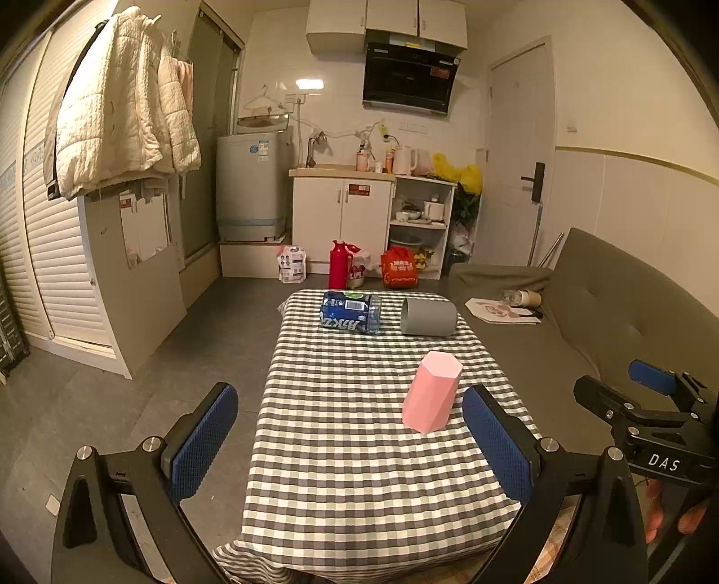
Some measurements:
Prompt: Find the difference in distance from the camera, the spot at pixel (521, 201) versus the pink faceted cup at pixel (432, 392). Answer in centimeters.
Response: Around 116.8 centimetres.

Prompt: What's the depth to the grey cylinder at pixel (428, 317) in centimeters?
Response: Around 49.8 centimetres.

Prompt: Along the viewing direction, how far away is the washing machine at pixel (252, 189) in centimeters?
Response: Around 170.2 centimetres.

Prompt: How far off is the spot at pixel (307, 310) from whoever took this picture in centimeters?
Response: Around 59.1 centimetres.

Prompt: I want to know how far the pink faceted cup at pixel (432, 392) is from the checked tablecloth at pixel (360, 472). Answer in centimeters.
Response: Around 12.5 centimetres.

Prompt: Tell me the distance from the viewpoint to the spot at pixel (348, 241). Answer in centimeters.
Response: Around 200.6 centimetres.

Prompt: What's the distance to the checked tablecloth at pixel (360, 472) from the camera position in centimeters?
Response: Around 27.4 centimetres.

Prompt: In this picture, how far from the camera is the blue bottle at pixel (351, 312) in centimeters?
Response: Around 50.0 centimetres.

